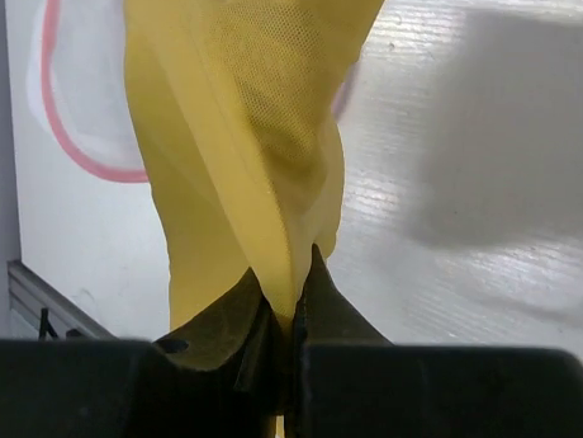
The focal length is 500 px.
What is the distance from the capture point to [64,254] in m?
0.607

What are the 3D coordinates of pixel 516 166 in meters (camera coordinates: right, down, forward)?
(0.109, -0.025, 0.235)

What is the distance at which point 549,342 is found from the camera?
0.788ft

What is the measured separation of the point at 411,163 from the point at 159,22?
17.8 cm

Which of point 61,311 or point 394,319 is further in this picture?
point 61,311

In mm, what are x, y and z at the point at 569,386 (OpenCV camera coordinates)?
(18, 11, 32)

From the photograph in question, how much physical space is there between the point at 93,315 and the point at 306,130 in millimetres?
535

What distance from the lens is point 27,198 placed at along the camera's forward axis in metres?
0.656

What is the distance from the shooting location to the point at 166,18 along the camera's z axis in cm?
12.5

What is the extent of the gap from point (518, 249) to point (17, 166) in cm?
63.7

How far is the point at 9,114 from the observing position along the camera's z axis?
676mm

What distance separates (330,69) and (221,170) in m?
0.035

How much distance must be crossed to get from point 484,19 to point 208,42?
0.565 ft

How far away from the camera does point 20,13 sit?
1.889ft

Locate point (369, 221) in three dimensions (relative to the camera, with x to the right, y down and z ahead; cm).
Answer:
(4.7, 0.1, 29.8)

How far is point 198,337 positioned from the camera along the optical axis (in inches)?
3.18

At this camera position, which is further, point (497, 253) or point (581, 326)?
point (497, 253)

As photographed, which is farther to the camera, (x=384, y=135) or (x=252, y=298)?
(x=384, y=135)

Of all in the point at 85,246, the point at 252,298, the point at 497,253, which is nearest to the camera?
the point at 252,298

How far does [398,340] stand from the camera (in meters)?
0.301

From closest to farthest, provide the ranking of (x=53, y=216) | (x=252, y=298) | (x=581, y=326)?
1. (x=252, y=298)
2. (x=581, y=326)
3. (x=53, y=216)

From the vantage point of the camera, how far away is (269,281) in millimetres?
106

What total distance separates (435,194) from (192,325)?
0.205 m
